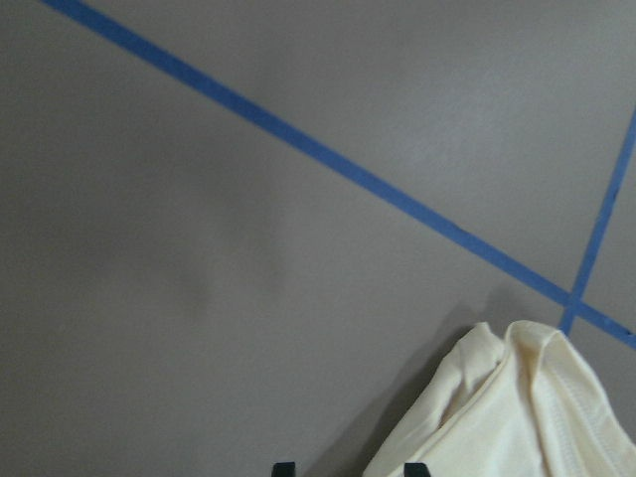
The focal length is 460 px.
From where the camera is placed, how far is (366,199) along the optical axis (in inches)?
9.91

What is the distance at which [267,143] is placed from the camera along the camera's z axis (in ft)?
0.782

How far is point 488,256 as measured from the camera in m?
0.274

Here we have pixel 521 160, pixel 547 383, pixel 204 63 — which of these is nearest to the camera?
pixel 204 63

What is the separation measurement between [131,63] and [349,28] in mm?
115

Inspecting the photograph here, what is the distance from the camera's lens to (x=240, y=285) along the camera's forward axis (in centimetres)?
23.3

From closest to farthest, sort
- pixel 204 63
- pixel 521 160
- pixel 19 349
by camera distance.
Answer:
pixel 19 349
pixel 204 63
pixel 521 160

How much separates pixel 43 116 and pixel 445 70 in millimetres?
213

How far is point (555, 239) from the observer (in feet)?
0.952

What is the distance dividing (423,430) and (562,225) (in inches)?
6.12

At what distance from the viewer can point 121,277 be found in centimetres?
21.7

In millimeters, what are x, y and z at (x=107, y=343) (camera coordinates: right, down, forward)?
(-98, 47, 214)

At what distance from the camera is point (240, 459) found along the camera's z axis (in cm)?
23.1

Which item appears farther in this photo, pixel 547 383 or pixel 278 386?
pixel 547 383

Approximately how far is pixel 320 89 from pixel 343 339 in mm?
134

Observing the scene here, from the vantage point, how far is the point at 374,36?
0.845 ft

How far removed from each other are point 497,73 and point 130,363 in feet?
0.862

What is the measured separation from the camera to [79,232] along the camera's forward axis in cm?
21.1

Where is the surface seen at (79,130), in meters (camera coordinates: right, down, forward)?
(-0.110, -0.051, 0.212)

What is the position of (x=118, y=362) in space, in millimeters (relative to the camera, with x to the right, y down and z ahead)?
(-93, 56, 215)

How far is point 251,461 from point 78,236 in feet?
0.454

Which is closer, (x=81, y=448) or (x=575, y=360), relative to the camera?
(x=81, y=448)
